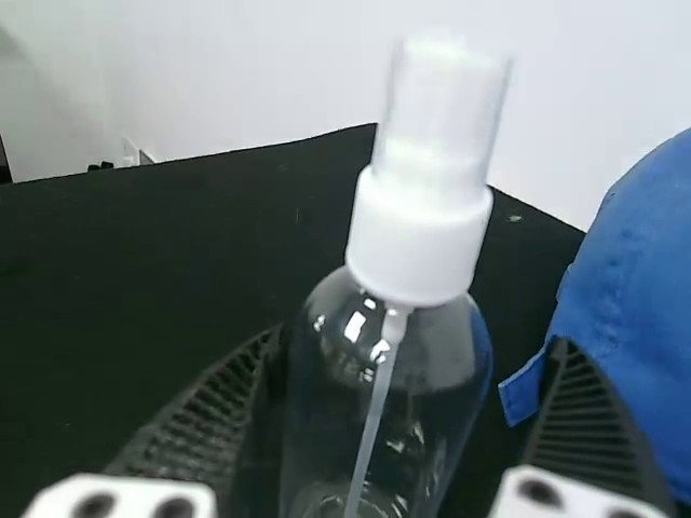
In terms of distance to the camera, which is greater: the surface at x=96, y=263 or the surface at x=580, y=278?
the surface at x=96, y=263
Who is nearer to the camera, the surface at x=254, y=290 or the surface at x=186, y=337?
the surface at x=186, y=337
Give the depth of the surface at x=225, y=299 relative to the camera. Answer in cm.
about 24.4 cm
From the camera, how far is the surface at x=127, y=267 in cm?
about 25.7 cm
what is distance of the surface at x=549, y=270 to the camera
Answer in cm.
about 31.2 cm
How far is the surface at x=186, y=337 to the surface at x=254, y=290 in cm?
about 4.5 cm
